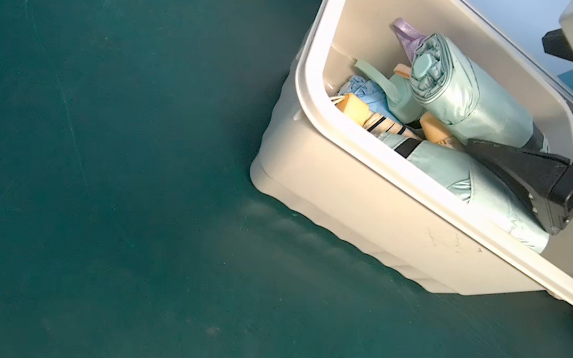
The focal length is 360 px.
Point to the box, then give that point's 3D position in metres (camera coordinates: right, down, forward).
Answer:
[355, 197], at (0.050, 0.013, 0.262)

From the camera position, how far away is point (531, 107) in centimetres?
37.6

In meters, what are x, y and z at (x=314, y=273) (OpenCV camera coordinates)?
(0.025, 0.079, 0.321)

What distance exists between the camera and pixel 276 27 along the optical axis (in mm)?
392

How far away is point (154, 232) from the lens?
26.5 centimetres

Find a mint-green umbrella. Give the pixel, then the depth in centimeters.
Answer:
(471, 93), 24.0 centimeters

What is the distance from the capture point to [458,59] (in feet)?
0.791

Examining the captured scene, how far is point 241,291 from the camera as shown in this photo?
28.4 centimetres

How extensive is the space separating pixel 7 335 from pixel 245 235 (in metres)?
0.163

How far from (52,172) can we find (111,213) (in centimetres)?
4.6

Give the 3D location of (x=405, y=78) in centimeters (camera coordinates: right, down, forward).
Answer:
(11.1, -8.8, 33.5)

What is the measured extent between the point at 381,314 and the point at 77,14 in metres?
0.362

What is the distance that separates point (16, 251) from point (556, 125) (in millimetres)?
460

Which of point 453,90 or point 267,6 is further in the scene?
point 267,6

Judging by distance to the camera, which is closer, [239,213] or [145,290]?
[145,290]

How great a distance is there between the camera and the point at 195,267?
27.2cm

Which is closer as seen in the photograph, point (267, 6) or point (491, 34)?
point (491, 34)

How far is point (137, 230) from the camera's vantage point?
0.259 metres

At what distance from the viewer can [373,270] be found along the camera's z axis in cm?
35.3
